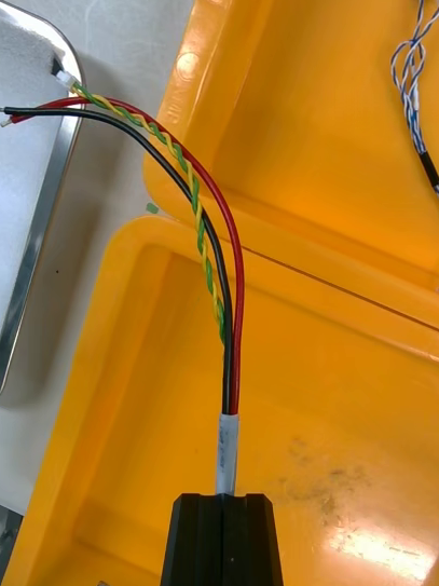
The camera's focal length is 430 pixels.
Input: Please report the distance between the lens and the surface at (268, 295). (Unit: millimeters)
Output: approximately 270mm
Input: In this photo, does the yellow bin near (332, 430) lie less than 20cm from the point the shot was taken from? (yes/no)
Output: no
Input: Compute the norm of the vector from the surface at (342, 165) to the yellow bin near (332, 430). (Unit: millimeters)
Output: approximately 171mm
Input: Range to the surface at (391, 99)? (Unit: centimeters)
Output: approximately 23.4cm
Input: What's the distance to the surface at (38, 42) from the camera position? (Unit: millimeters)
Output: approximately 227mm
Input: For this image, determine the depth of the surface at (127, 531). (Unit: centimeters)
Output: approximately 33.4cm
